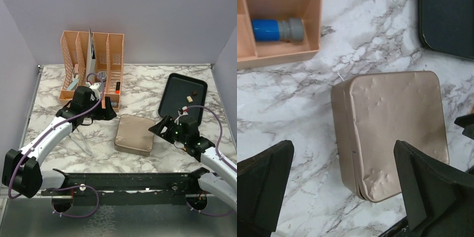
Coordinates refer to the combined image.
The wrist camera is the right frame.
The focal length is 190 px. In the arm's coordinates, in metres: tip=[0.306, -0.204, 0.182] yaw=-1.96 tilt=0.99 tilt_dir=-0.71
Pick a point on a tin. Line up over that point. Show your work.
Tin: pixel (395, 128)
Going straight down, the gripper lands at: (301, 137)
Gap right in the picture: about 0.127 m
Gap up in the picture: about 0.013 m
Picture right, in the arm's axes = (cos(yaw), sin(yaw)) = (cos(-1.96), sin(-1.96)) = (-0.379, -0.925)
Picture up, in the arm's axes = (-sin(yaw), cos(yaw)) = (0.925, -0.379)
Move = gap right * picture right + gap up * picture up = 0.127 * (-0.379, -0.925) + 0.013 * (0.925, -0.379) = (-0.036, -0.122) m
Target = tip + move = (0.306, -0.204) + (-0.036, -0.122) = (0.270, -0.326) m
Distance to move = sqrt((-0.036)^2 + (-0.122)^2) = 0.127 m
Already lined up (within 0.02 m)? 0.127 >= 0.02, so no
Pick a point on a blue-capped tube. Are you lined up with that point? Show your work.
Blue-capped tube: pixel (277, 29)
Going straight down, the gripper lands at: (301, 137)
Gap right in the picture: about -0.041 m
Gap up in the picture: about 0.144 m
Picture right, in the arm's axes = (cos(yaw), sin(yaw)) = (cos(-1.96), sin(-1.96)) = (-0.379, -0.925)
Picture up, in the arm's axes = (-sin(yaw), cos(yaw)) = (0.925, -0.379)
Move = gap right * picture right + gap up * picture up = -0.041 * (-0.379, -0.925) + 0.144 * (0.925, -0.379) = (0.149, -0.017) m
Target = tip + move = (0.306, -0.204) + (0.149, -0.017) = (0.455, -0.221) m
Distance to move = sqrt(0.149^2 + (-0.017)^2) = 0.150 m
Lined up (within 0.02 m)? 0.150 >= 0.02, so no
